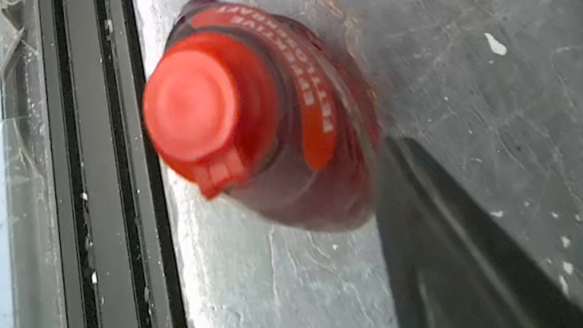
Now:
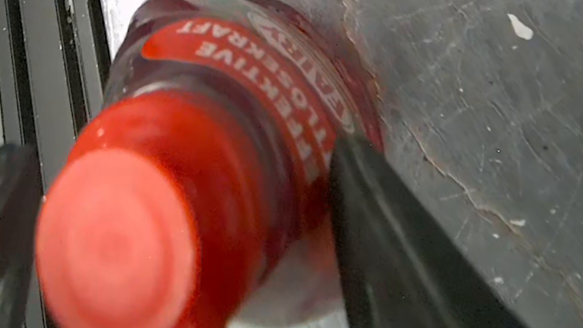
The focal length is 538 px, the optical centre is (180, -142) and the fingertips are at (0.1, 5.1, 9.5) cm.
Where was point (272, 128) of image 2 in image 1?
[286, 74]
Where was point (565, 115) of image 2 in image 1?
[535, 119]
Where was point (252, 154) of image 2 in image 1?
[271, 79]
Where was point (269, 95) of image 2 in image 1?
[288, 59]
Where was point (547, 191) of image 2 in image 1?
[521, 186]
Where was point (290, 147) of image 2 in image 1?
[297, 91]
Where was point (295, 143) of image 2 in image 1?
[302, 92]
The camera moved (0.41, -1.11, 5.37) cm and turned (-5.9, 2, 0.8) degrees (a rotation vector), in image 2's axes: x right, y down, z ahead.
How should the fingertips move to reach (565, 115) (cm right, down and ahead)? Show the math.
Match in image 1: (535, 119)
Lens distortion: small
With the camera's turn undone = (535, 119) rotated by (5.9, -2, -0.8) degrees = (498, 44)
Parallax in y = 44 − 115 = -71 px
Pixels from centre = 44 − (-142) = 186 px
Depth = (focal length × move down − pixels from centre × move ahead) / parallax = (538 × (-1.11) − 186 × 5.37) / (-71) = (-597.18 − 998.82) / (-71) = -1596 / (-71) = 22.5 cm
Right of the camera ≈ 16.2 cm
Down from the camera ≈ 10.0 cm
Offset = (right, down, depth) − fingertips = (16.2, 10.0, 22.5) − (0.1, 5.1, 9.5) = (16.1, 4.9, 13.0) cm
Would closing now pinch that exact spot? no
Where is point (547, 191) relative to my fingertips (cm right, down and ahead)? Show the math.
Match in image 1: (521, 186)
Lens distortion: small
With the camera's turn undone = (521, 186) rotated by (5.9, -2, -0.8) degrees = (482, 104)
Parallax in y = 104 − 191 = -87 px
Pixels from centre = 104 − (-142) = 246 px
Depth = (focal length × move down − pixels from centre × move ahead) / parallax = (538 × (-1.11) − 246 × 5.37) / (-87) = (-597.18 − 1321.02) / (-87) = -1918.2 / (-87) = 22.0 cm
Right of the camera ≈ 15.0 cm
Down from the camera ≈ 12.7 cm
Offset = (right, down, depth) − fingertips = (15.0, 12.7, 22.0) − (0.1, 5.1, 9.5) = (14.9, 7.6, 12.5) cm
Would closing now pinch that exact spot? no
